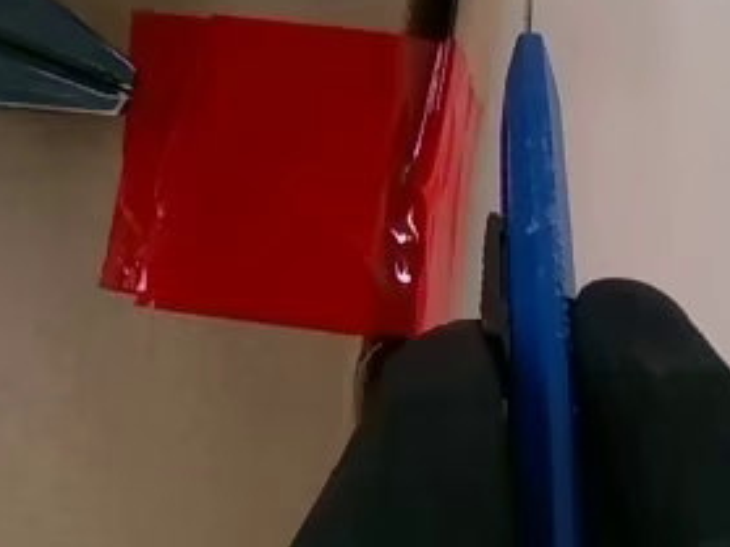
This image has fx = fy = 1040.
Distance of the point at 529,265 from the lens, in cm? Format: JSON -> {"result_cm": 8.8}
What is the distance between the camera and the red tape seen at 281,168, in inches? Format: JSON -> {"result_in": 5.7}
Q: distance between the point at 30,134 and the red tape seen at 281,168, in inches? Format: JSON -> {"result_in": 1.5}
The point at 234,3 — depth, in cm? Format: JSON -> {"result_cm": 15.1}
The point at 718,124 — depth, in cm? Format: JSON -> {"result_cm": 19.8}
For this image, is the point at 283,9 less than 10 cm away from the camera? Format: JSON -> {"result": false}
